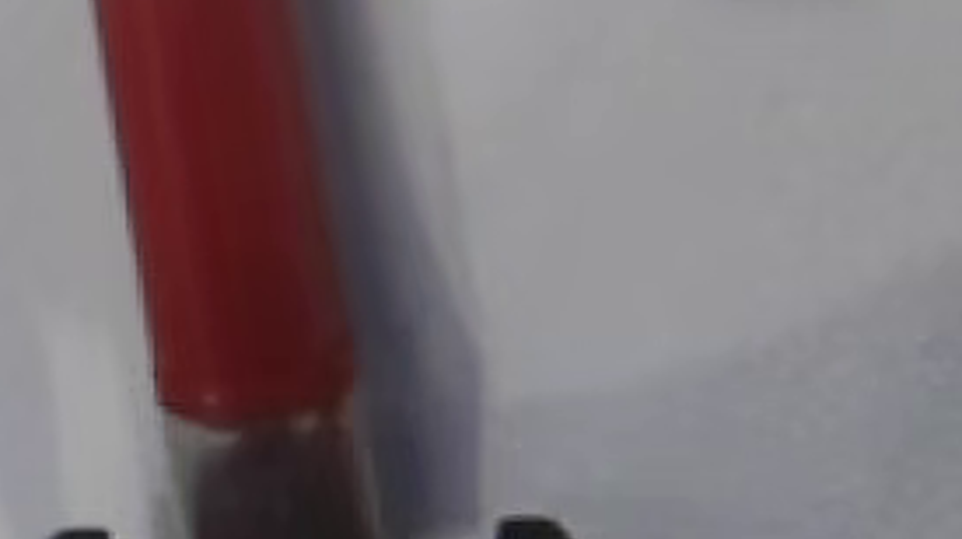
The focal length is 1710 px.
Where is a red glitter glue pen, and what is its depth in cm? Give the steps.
Location: (194, 1)
Edge pixels: (192, 538), (371, 509)
Apparent size = √((371 − 192)² + (538 − 509)²) = 181 px
True size ≈ 1.2 cm
Distance = focal length × true size ÷ apparent size = 1710 × 1.2 ÷ 181 = 11.3 cm
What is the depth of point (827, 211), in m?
0.118
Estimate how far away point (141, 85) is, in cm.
10.9
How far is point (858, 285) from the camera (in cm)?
12.0
